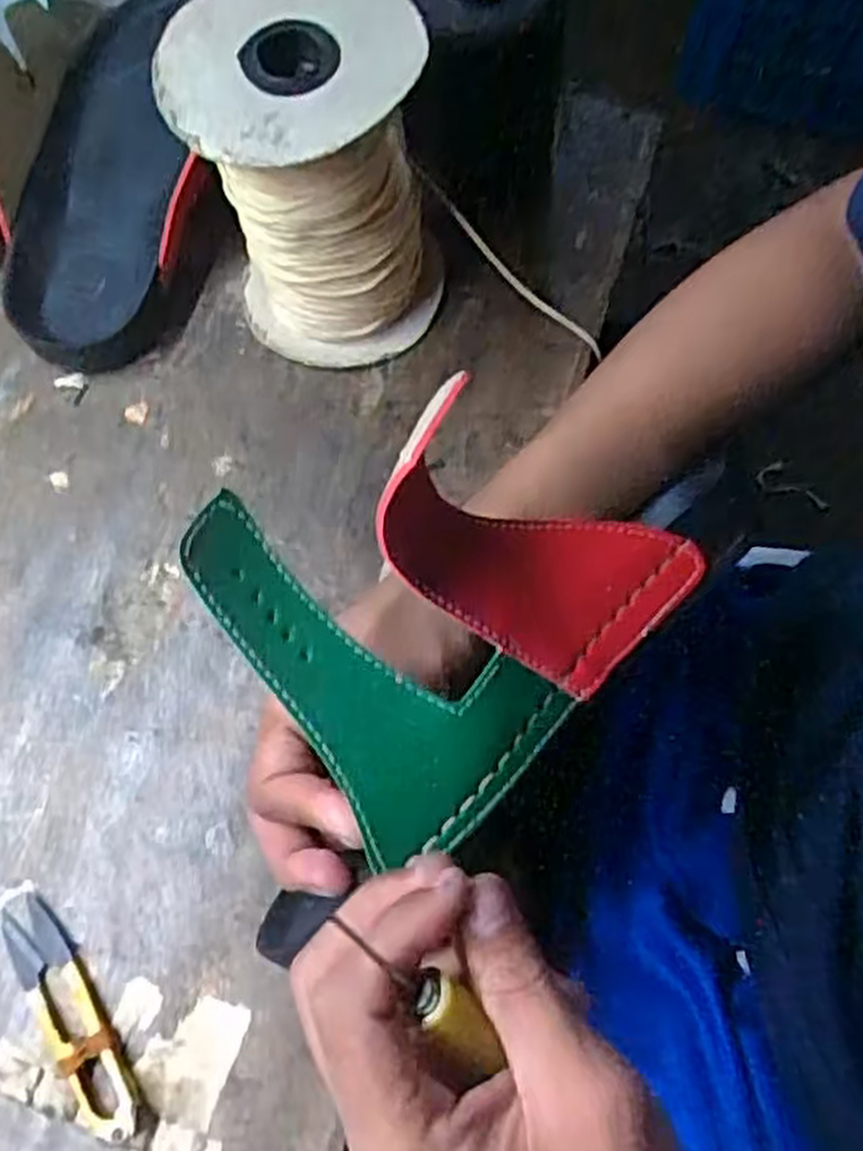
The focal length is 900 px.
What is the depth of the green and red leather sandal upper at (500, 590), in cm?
30.1
